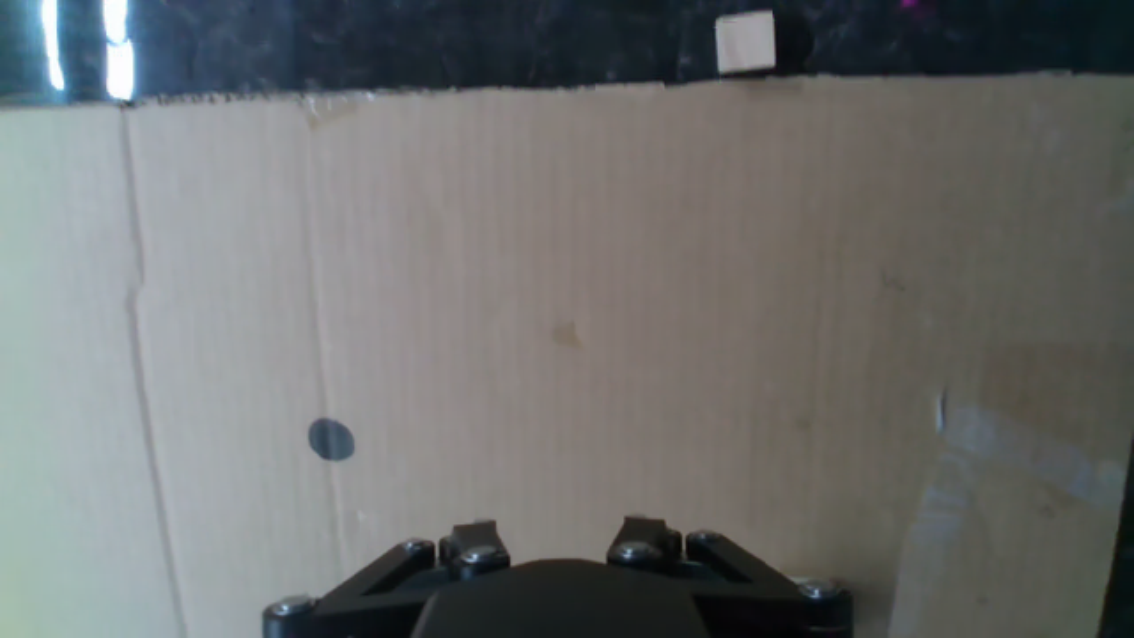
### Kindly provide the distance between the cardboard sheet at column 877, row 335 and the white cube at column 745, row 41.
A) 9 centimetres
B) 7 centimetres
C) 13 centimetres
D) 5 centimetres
C

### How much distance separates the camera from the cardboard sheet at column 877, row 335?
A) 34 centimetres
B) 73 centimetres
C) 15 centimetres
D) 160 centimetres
A

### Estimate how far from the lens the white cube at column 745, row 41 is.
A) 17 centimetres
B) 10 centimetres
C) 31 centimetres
C

